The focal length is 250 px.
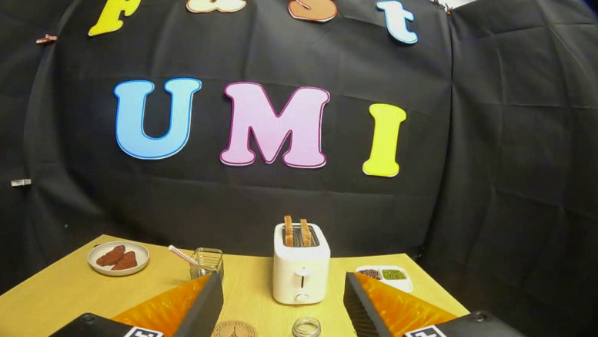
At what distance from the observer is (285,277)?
0.478m

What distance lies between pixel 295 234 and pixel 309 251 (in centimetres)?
10.2

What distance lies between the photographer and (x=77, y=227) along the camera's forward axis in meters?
0.709

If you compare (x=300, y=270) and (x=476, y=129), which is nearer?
(x=300, y=270)

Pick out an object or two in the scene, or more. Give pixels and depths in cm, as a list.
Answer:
- coaster [234,334]: 35.4 cm

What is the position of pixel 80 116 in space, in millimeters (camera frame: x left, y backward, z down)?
(814, -659, -232)

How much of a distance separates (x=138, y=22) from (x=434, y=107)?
4.057ft

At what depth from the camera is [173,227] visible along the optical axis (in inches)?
30.13

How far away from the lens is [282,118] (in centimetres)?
78.2

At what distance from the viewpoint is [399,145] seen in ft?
2.856

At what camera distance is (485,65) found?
2.540 ft

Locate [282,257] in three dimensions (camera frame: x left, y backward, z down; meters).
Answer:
(0.031, -0.476, 0.205)

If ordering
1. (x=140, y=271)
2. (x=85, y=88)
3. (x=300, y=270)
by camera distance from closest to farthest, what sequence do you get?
(x=300, y=270)
(x=140, y=271)
(x=85, y=88)

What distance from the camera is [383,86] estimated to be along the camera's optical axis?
0.844 metres

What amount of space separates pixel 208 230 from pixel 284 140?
16.65 inches

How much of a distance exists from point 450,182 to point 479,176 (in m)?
0.136

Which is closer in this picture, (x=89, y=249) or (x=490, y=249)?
(x=89, y=249)

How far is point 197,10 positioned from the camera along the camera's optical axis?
2.299ft
